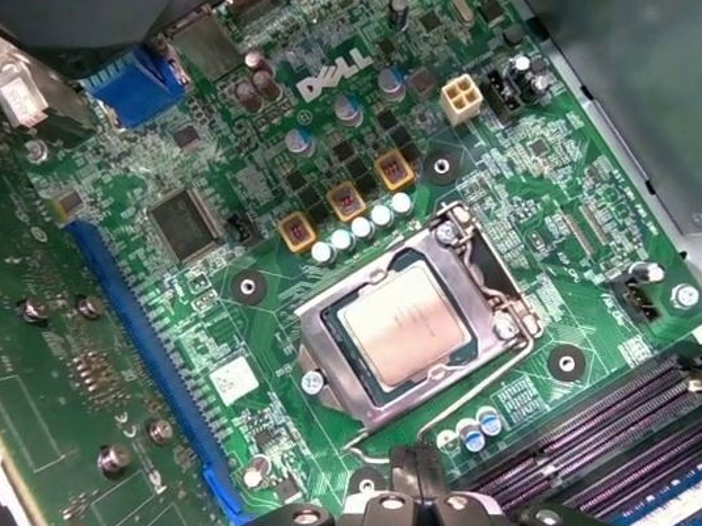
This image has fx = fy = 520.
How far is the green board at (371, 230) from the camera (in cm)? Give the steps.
Real span: about 15.6 cm
Endpoints: (176, 360), (573, 97)
Span in pixels = sqrt((573 - 176)^2 + (360 - 97)^2) = 476 px
Depth = focal length * real span / span in pixels = 520 * 15.6 / 476 = 17.0 cm
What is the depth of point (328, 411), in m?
0.17
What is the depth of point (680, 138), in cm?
14.8
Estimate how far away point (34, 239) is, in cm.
14.3
